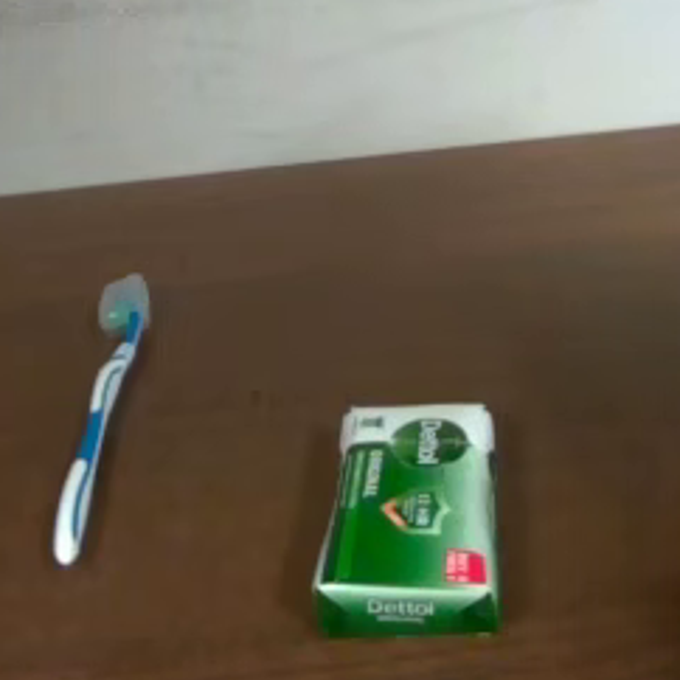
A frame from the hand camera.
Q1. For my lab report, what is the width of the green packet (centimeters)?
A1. About 5.3 cm.

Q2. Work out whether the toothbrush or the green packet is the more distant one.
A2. The toothbrush.

